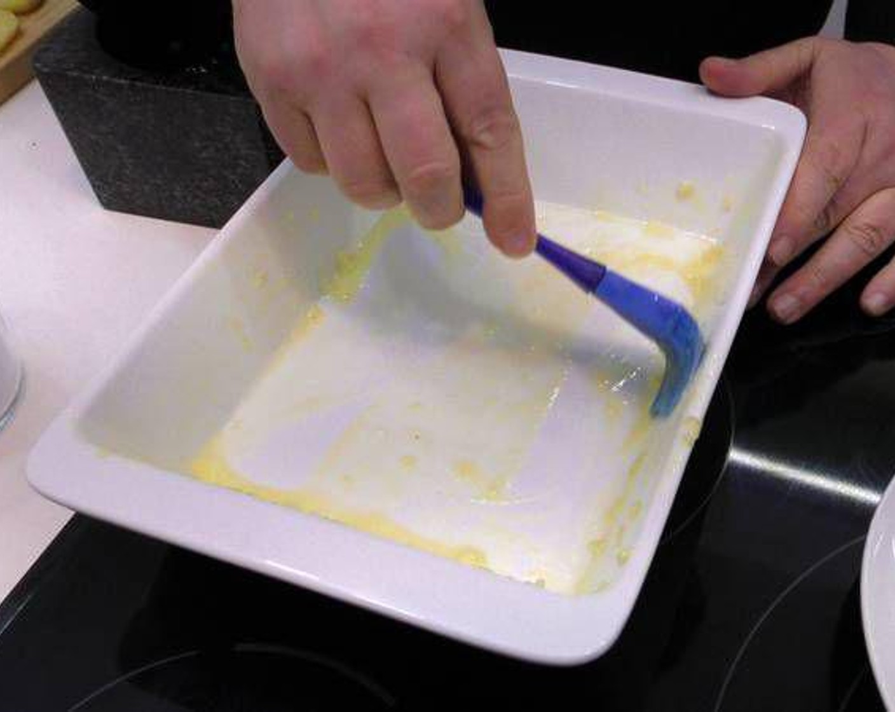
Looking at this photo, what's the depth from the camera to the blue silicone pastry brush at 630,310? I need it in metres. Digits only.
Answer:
0.604
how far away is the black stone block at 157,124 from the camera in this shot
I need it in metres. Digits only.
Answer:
0.661
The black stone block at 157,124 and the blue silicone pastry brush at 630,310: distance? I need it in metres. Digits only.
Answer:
0.237
